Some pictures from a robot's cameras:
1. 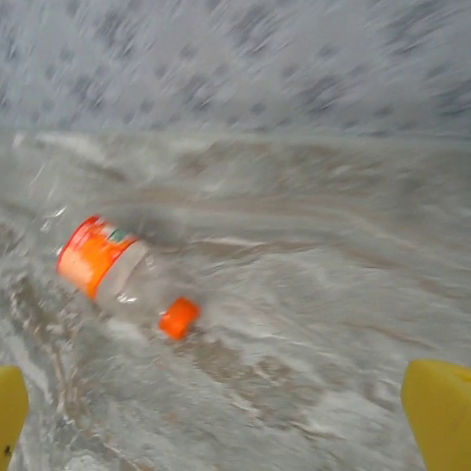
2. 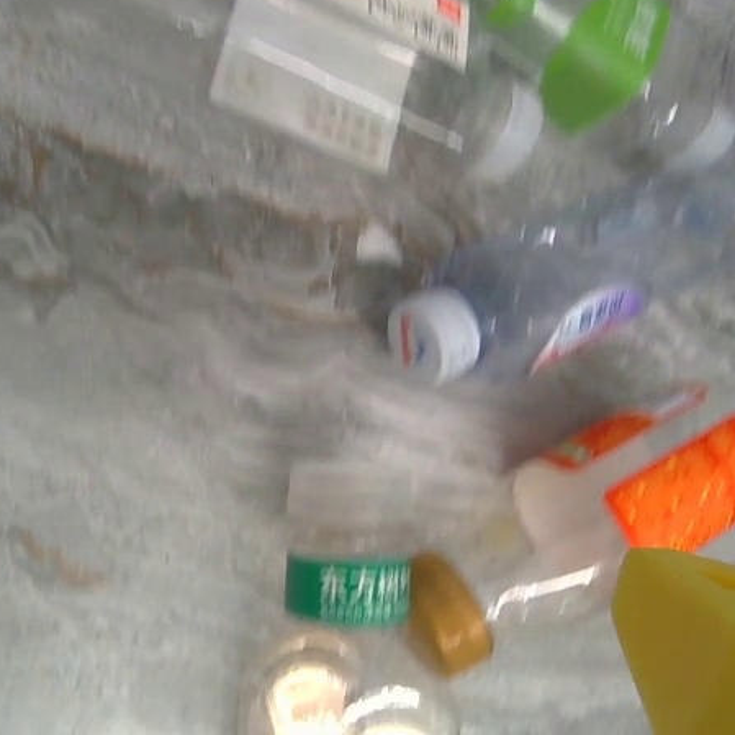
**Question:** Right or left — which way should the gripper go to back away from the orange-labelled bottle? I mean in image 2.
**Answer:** left

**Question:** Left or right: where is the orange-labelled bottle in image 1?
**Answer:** left

